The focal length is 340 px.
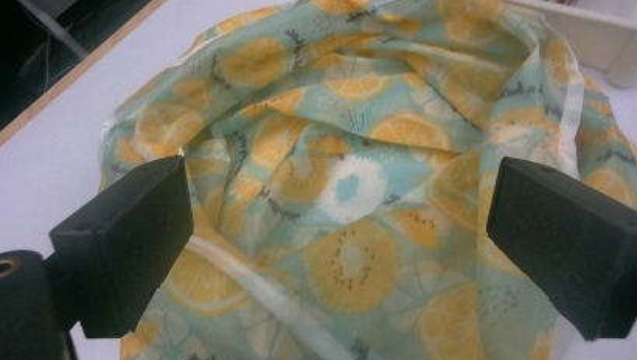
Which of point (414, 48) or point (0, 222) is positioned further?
point (0, 222)

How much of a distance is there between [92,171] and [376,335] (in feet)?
0.836

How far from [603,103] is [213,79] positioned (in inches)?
8.96

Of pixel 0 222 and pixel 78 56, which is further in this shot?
pixel 78 56

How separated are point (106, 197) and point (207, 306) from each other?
0.083 metres

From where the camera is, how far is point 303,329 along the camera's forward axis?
118mm

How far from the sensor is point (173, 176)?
0.280 feet

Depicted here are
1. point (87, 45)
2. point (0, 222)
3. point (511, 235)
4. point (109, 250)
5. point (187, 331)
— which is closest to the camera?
point (109, 250)

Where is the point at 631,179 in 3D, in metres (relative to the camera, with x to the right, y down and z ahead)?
(0.135, 0.000, 0.145)

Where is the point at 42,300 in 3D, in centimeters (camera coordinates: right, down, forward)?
(-4.4, 1.9, 5.3)

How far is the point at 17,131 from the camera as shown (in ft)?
1.055

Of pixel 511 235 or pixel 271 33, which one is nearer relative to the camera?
pixel 511 235

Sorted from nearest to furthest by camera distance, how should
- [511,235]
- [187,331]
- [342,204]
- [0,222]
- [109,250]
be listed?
1. [109,250]
2. [511,235]
3. [187,331]
4. [342,204]
5. [0,222]

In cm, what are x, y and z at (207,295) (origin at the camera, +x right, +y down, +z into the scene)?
(-4.7, 4.9, 14.1)

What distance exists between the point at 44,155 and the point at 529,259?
14.41 inches

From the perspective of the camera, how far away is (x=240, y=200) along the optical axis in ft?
0.683

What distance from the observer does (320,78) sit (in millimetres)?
249

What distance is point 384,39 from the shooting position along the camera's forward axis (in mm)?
231

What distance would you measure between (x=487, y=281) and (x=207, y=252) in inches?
4.45

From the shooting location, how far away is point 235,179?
0.739 feet

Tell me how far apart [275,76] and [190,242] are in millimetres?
139

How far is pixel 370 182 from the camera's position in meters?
0.211

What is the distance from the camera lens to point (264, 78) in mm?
238
